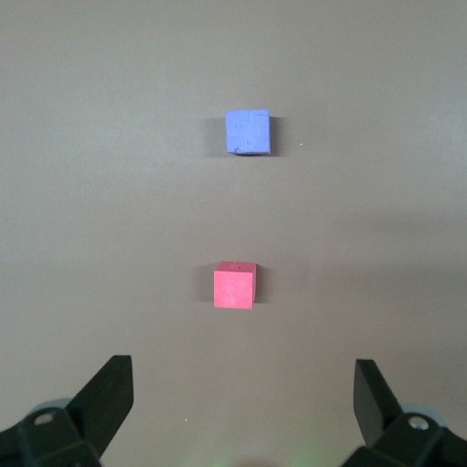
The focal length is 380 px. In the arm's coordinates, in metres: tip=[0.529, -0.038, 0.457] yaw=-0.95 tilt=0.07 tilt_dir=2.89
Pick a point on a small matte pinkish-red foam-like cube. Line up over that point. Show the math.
Small matte pinkish-red foam-like cube: pixel (235, 284)
Where the gripper would land: (275, 238)
Gap right in the image ≈ -0.060 m
Gap up in the image ≈ -0.064 m
Image right, in the arm's axes = (cos(yaw), sin(yaw)) = (cos(-0.95), sin(-0.95)) = (0.582, -0.813)
Image up, in the arm's axes = (-sin(yaw), cos(yaw)) = (0.813, 0.582)
Move = gap right · image right + gap up · image up = -0.060 · (0.582, -0.813) + (-0.064) · (0.813, 0.582) = (-0.087, 0.012) m
New position = tip + move = (0.529, -0.038) + (-0.087, 0.012) = (0.442, -0.026) m
Length of the move = √((-0.087)² + 0.012²) = 0.088 m
Already lined up (within 0.02 m)? 0.088 ≥ 0.02, so no
